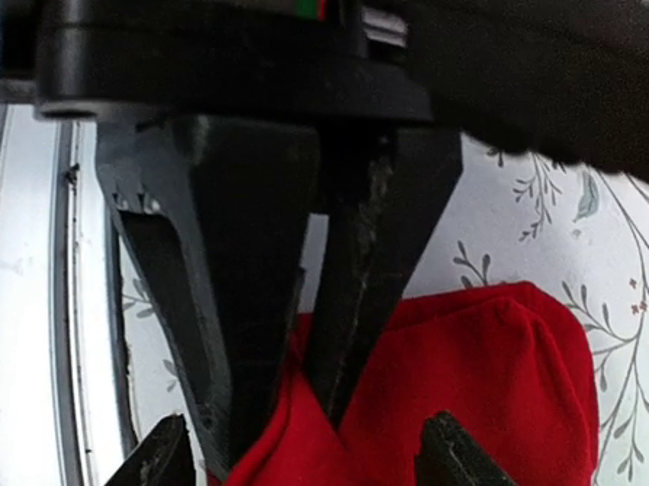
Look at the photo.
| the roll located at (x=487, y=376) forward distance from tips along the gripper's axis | 28 millimeters. |
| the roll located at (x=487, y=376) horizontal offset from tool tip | 51 millimeters to the right. |
